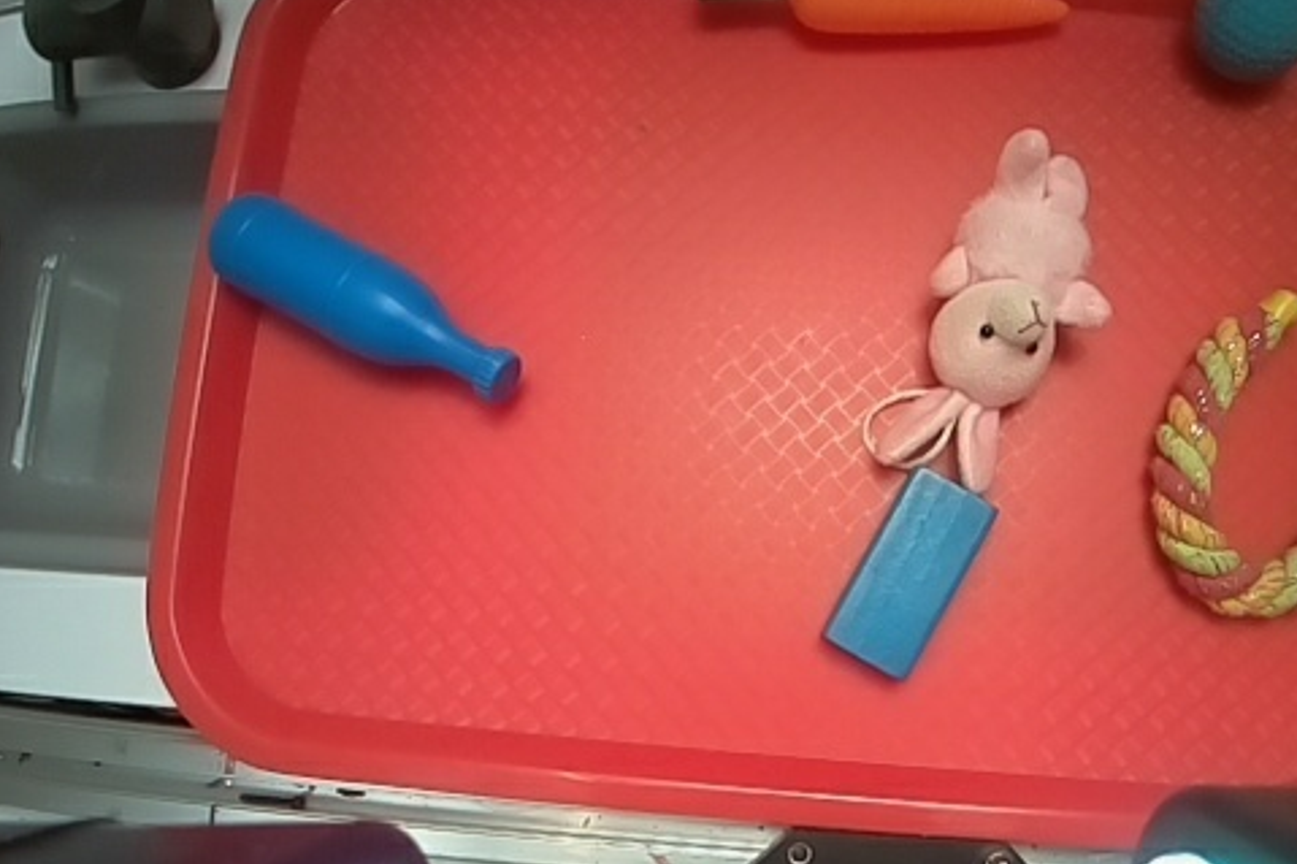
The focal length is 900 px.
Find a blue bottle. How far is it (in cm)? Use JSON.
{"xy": [323, 280], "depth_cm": 31.0}
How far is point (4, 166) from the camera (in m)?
0.356
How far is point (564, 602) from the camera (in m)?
0.326
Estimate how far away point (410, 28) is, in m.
0.345
